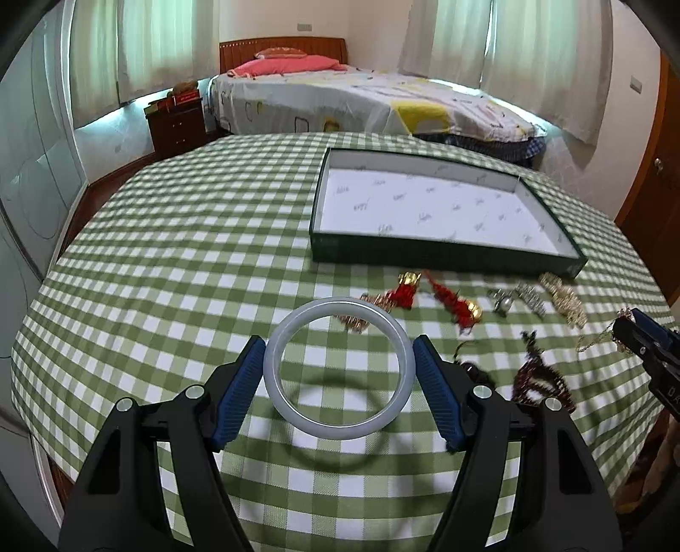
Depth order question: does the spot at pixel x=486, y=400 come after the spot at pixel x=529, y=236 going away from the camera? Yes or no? no
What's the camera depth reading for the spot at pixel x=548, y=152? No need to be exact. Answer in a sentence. The depth is 119 cm.
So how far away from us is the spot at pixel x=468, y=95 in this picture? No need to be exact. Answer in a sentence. Its depth is about 123 cm.
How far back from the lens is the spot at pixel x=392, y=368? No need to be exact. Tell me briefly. 17 cm from the camera.
